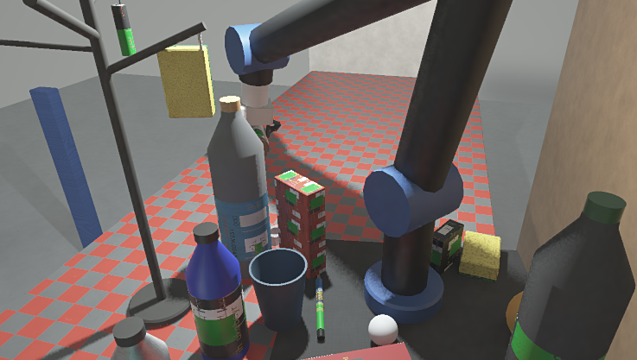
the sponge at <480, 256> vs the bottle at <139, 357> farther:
the sponge
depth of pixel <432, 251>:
28.7in
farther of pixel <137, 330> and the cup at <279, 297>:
the cup at <279, 297>
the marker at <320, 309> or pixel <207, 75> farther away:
the marker at <320, 309>
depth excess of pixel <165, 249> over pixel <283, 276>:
6.3in
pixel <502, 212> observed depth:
104.5in
